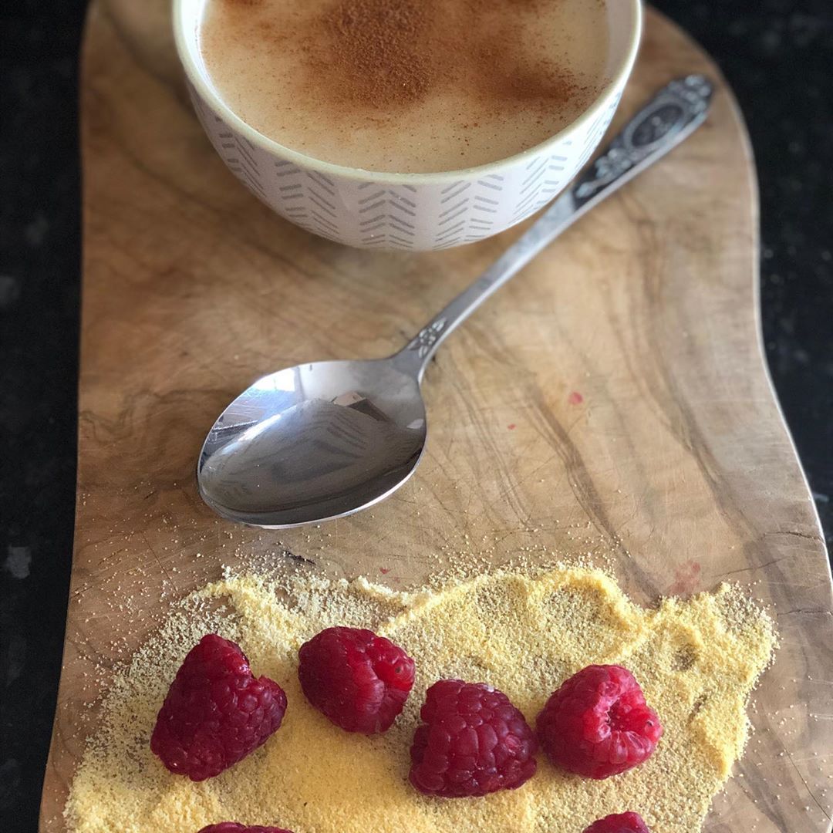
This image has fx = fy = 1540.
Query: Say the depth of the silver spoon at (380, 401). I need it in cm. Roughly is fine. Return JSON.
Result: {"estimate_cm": 33}
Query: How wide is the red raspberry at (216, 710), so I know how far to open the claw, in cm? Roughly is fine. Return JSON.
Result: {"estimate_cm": 2}
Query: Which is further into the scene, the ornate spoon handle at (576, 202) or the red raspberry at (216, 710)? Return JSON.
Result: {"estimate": "ornate spoon handle"}
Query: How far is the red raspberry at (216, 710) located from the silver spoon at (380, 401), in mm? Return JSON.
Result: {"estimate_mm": 79}
